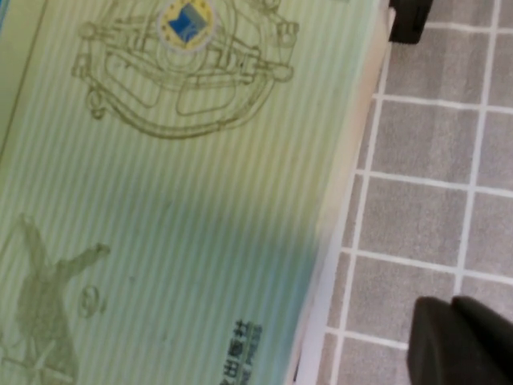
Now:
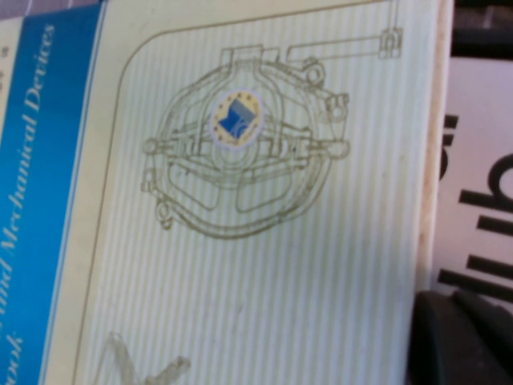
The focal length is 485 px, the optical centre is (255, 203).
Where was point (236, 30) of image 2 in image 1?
out of view
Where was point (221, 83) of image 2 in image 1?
out of view
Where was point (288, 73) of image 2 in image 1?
out of view
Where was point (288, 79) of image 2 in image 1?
out of view
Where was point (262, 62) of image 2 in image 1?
out of view
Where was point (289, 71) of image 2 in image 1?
out of view
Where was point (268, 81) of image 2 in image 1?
out of view
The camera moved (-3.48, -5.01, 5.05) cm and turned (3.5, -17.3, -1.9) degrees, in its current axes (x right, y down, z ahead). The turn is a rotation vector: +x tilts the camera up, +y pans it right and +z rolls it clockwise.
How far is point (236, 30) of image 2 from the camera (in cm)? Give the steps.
Same point in image 1: out of view, so can't triangulate
Depth by eye ≈ 13.4 cm
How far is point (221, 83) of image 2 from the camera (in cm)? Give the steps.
Same point in image 1: out of view, so can't triangulate
Depth by eye ≈ 13.4 cm
